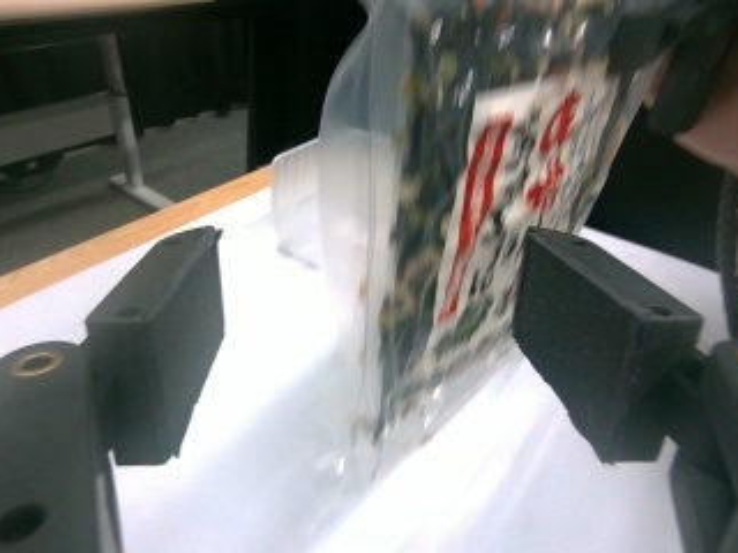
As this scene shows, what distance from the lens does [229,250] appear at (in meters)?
0.504

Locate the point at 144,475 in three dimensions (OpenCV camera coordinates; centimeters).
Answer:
(-13.7, 12.2, 29.7)

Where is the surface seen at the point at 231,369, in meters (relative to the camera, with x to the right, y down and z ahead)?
(-0.105, 0.071, 0.375)

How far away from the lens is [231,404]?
0.349 m

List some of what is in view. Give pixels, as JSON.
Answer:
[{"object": "bag", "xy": [473, 208]}]

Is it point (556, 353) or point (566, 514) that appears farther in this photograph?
point (566, 514)

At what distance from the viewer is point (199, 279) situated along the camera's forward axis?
92mm

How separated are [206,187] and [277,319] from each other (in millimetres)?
1722

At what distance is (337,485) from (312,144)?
33.1 cm

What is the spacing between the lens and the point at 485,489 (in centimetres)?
31.7

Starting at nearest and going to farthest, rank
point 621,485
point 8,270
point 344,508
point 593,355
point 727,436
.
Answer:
point 727,436 → point 593,355 → point 344,508 → point 621,485 → point 8,270

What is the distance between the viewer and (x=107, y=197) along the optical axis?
187.3 centimetres

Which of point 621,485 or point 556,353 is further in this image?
point 621,485

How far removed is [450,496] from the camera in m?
0.310

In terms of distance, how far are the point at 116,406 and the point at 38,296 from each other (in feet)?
1.394

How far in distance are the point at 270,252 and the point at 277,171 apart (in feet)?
0.276

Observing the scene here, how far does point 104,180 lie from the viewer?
198.1 cm

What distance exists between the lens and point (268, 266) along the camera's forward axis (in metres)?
0.489
